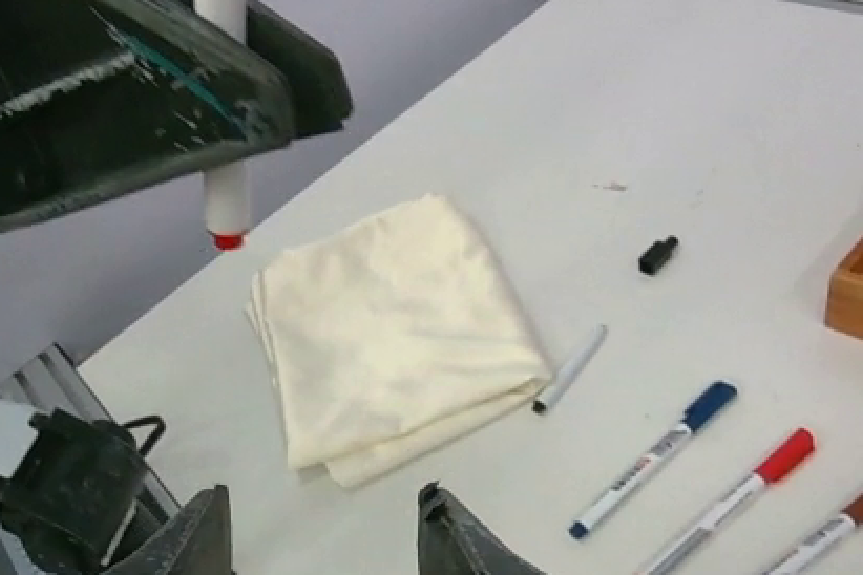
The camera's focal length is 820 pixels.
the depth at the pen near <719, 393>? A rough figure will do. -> approx. 20 inches
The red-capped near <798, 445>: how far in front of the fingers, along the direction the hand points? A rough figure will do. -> approx. 8 inches
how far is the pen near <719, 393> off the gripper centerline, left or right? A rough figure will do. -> right by 10 inches
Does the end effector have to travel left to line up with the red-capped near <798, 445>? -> no
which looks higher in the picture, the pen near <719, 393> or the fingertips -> the pen near <719, 393>
